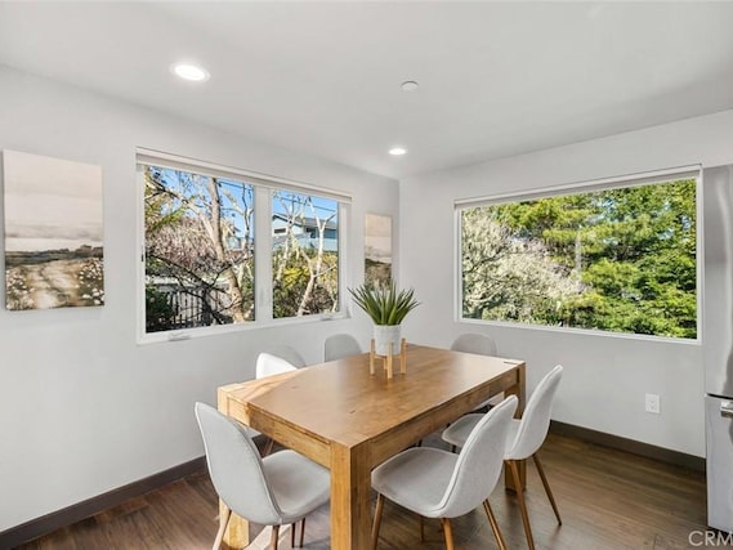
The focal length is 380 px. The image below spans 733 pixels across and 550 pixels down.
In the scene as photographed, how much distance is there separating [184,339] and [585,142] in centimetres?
335

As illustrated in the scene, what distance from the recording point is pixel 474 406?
6.18ft

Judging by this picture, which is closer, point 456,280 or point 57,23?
point 57,23

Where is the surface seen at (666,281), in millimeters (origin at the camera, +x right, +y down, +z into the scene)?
(2198, 48, 2694)

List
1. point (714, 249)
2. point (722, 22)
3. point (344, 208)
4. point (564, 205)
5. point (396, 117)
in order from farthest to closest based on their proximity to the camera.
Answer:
point (344, 208), point (564, 205), point (396, 117), point (714, 249), point (722, 22)

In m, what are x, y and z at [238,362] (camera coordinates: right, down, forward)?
(-0.95, 0.66, 2.86)

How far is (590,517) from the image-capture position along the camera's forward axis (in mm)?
2058

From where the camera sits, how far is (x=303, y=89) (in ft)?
6.96

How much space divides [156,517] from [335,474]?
1552 millimetres

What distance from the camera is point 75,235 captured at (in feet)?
6.82

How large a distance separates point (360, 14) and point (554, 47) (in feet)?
2.99

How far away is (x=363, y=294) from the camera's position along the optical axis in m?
2.25

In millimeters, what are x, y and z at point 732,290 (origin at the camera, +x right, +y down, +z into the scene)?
(1831, 78, 1832)

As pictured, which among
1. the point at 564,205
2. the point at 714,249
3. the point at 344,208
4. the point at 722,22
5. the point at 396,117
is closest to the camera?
the point at 722,22

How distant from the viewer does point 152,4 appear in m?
1.46

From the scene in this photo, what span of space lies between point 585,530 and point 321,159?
3223 mm

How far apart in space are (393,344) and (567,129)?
2.03 metres

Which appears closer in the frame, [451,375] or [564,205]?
[451,375]

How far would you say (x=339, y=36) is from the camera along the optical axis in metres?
1.64

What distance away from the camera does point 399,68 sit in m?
1.90

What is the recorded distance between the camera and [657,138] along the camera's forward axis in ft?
8.66

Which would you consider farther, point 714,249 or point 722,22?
point 714,249

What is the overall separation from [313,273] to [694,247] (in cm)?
295
